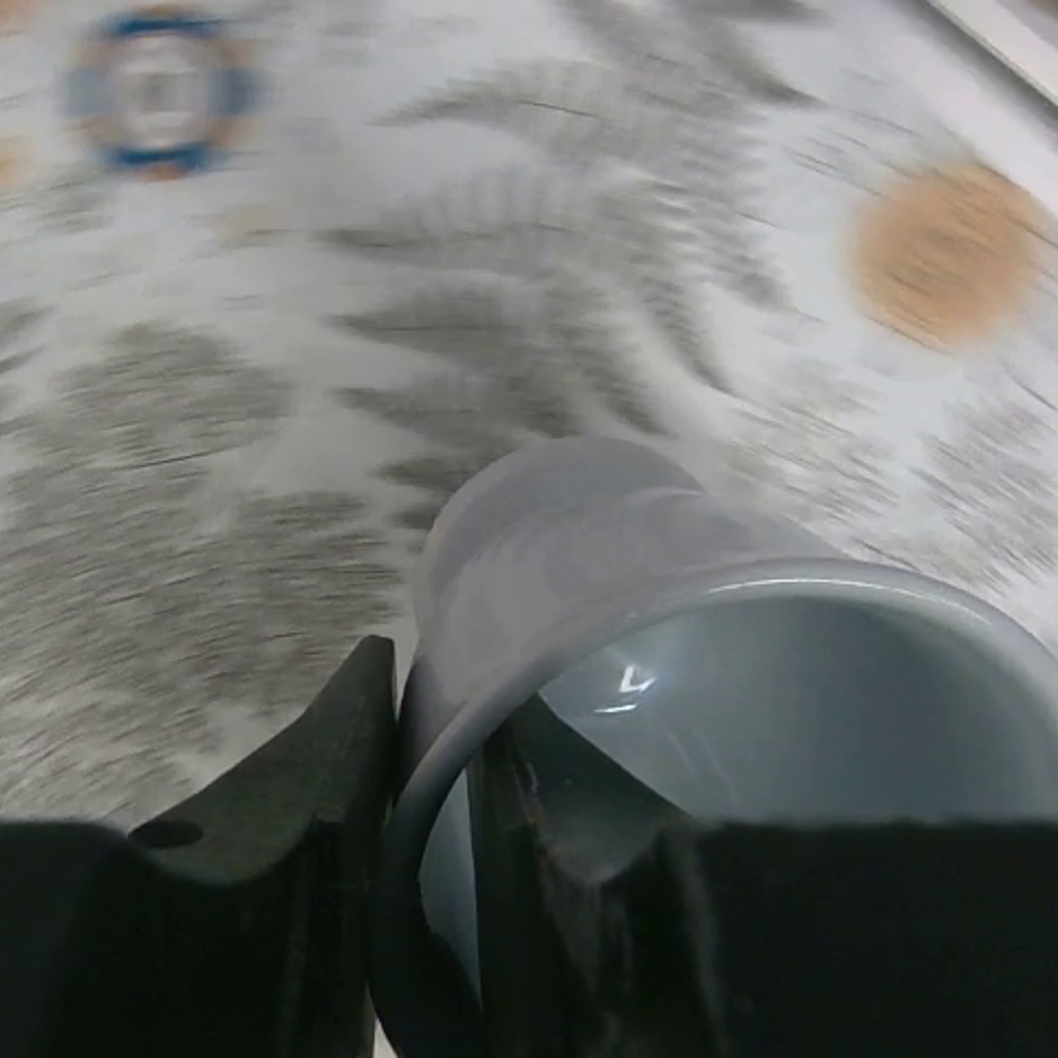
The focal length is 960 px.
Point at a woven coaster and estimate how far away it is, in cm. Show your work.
Pixel: (944, 263)
Endpoints: (906, 333), (988, 169)
Apparent size = √((988 - 906)² + (333 - 169)²) = 183 px
True size ≈ 4.1 cm
Depth = focal length × true size / apparent size = 960 × 4.1 / 183 = 21.5 cm
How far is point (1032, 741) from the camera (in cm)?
12.8
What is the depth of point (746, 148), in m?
0.216
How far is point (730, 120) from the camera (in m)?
0.216
